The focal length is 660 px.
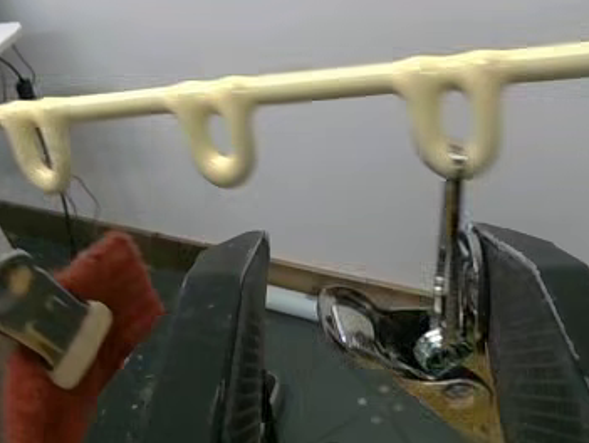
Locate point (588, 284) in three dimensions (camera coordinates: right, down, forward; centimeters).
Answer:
(3.5, 0.7, 7.7)

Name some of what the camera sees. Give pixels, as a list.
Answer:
- bare clip (438, 301)

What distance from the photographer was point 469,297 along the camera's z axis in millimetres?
109

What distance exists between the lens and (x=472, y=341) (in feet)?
0.350

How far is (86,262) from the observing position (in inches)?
6.02

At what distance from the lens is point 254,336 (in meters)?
0.081

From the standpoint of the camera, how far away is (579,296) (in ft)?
0.245

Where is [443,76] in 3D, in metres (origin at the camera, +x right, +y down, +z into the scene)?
(0.024, -0.024, 0.104)

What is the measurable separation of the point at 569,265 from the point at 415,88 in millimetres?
40

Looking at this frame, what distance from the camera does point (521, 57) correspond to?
10.2 centimetres

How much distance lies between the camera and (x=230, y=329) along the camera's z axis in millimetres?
73

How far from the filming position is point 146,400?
0.219ft
